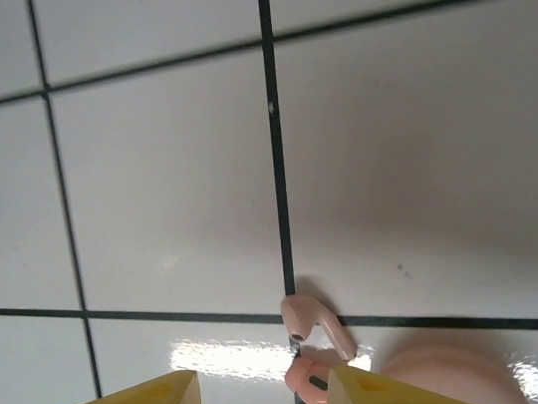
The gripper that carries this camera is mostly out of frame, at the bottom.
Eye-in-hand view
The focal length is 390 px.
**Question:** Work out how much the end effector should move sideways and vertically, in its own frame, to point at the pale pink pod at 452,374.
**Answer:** Right 64 mm; down 24 mm

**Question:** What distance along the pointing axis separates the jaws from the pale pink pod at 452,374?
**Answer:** Approximately 29 mm

